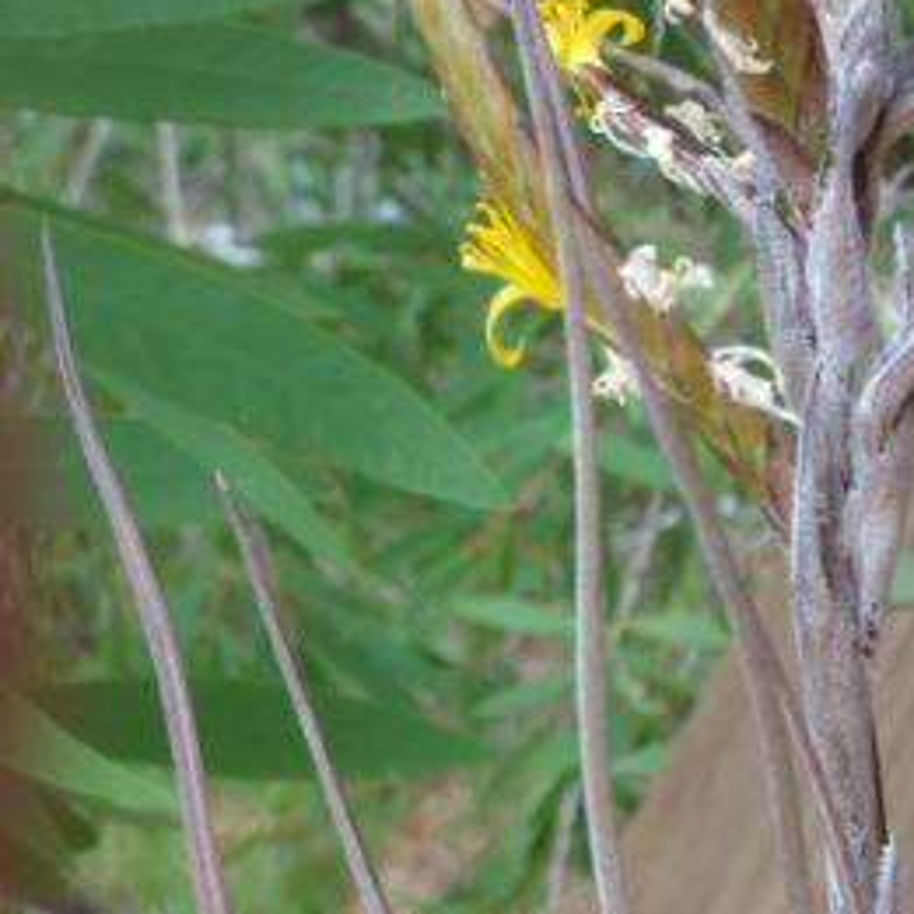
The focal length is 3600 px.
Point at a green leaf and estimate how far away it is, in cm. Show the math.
Pixel: (257, 730)
Opposite edges: (43, 705), (474, 751)
Apparent size = √((474 − 43)² + (751 − 705)²) = 433 px
Real size ≈ 10.1 cm
Depth = focal length × real size ÷ apparent size = 3600 × 10.1 ÷ 433 = 84.0 cm
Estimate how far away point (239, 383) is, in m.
0.789
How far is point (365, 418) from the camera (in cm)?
79.0
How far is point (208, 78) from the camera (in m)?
0.810
